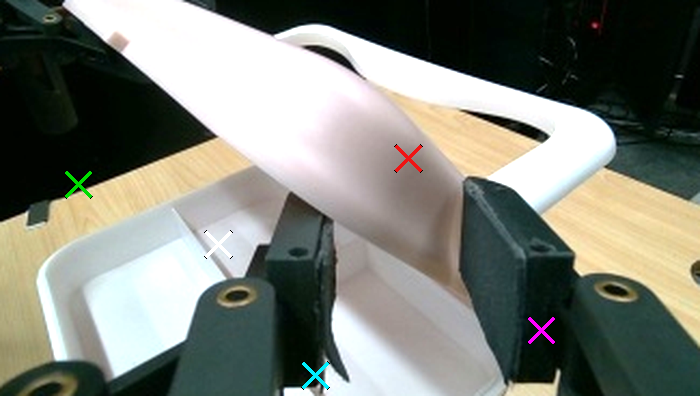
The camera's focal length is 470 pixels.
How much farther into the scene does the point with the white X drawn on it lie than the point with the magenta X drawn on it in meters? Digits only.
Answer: 0.225
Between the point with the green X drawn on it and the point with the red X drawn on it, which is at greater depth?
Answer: point with the green X drawn on it
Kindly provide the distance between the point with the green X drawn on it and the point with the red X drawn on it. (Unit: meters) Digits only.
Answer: 1.106
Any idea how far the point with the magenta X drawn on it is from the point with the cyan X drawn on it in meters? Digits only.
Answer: 0.037
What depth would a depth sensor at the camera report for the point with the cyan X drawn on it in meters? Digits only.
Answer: 0.077
